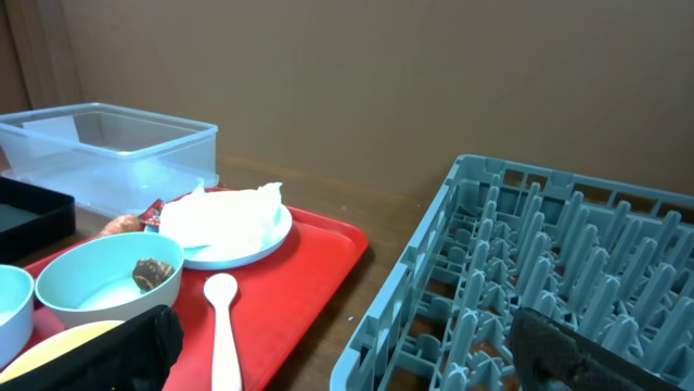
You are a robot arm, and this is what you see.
Query: How far do I shift left or right to line up with the spoon (centimetres)? Roughly is fine.
Result: left 13
Query: Looking at the image, is the pale teal bowl seen at x=15, y=278 situated on the gripper's left or right?
Result: left
Query: is the light blue plate seen at x=208, y=256 on the gripper's right side
Result: No.
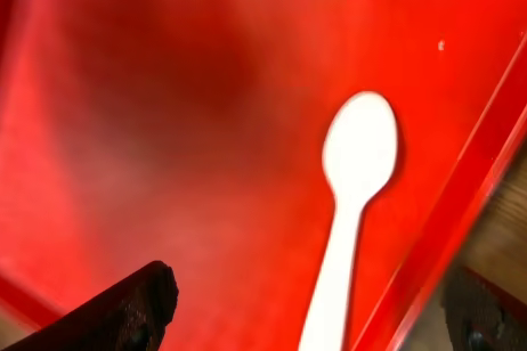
Query: Looking at the image, is the spoon situated on the gripper's left or right?
Result: right
